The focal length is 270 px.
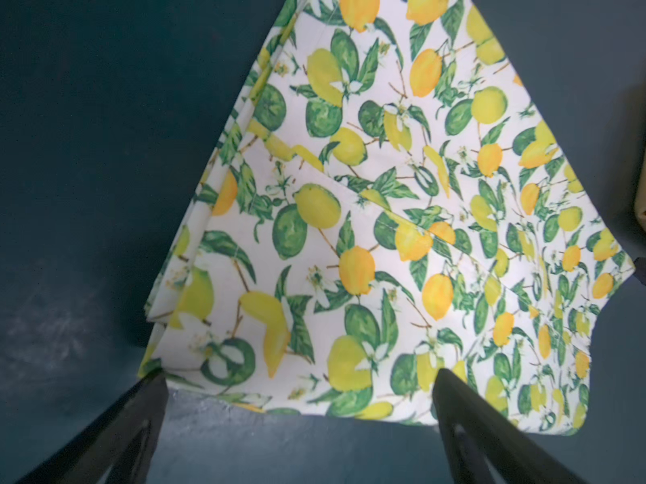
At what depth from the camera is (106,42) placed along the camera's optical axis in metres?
0.094

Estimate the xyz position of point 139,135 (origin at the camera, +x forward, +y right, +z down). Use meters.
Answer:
(0.102, -0.074, -0.040)

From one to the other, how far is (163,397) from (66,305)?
0.051 meters

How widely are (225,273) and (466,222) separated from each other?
149mm

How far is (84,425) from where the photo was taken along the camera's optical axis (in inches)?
3.96

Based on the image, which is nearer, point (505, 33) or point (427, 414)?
point (427, 414)

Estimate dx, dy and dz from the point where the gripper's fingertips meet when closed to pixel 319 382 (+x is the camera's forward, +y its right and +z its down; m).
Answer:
(0.019, 0.007, 0.005)

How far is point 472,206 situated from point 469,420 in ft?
0.443

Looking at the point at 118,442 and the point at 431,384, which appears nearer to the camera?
the point at 118,442

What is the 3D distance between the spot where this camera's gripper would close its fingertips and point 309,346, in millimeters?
21

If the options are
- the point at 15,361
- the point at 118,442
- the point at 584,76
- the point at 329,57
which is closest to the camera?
the point at 118,442

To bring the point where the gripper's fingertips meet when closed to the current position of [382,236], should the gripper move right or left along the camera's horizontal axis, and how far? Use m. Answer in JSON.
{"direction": "right", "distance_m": 0.039}

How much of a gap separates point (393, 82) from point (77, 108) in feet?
0.490

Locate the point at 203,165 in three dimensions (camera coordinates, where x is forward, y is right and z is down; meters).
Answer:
(0.115, -0.053, -0.031)

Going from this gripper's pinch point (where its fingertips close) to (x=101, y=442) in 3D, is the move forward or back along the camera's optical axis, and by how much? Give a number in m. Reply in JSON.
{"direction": "back", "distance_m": 0.033}

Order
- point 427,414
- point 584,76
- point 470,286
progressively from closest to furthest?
point 427,414 < point 470,286 < point 584,76

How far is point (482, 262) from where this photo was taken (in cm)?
18.3

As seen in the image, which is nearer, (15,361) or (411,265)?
(15,361)

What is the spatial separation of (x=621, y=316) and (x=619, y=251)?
125mm

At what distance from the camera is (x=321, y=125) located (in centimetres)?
13.3

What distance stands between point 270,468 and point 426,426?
0.376 ft

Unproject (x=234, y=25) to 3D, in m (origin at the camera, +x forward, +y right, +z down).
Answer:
(0.116, -0.040, -0.091)

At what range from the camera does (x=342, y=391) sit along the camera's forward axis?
0.390ft

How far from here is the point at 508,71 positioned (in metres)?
0.180

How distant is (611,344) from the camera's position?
1.121ft

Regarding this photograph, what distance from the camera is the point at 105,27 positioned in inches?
3.70

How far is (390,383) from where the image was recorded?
5.28 inches
